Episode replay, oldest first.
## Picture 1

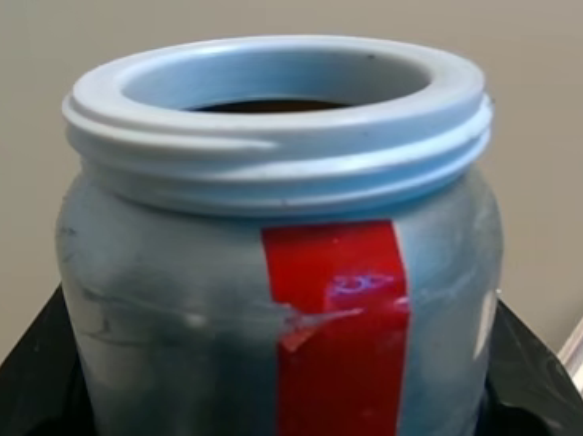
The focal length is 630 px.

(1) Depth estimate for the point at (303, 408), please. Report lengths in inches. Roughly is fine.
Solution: 3
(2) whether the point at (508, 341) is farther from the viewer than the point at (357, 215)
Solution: Yes.
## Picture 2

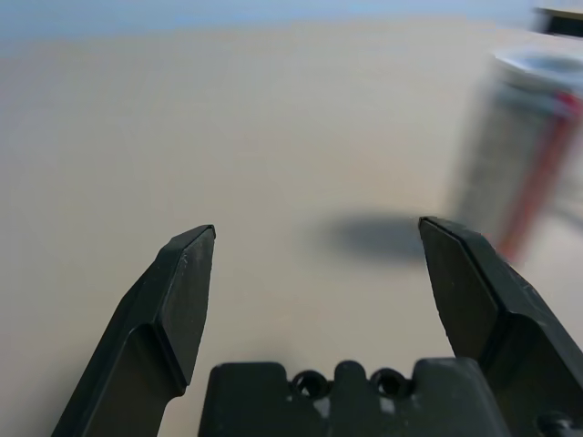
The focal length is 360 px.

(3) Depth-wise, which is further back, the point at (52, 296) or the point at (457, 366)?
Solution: point at (52, 296)
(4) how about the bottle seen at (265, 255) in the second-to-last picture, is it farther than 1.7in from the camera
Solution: Yes.
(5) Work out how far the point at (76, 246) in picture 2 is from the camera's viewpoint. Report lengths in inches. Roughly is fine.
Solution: 9
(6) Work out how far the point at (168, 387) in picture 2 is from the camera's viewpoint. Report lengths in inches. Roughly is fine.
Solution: 3
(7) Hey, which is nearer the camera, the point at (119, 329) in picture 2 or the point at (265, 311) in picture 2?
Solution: point at (119, 329) in picture 2
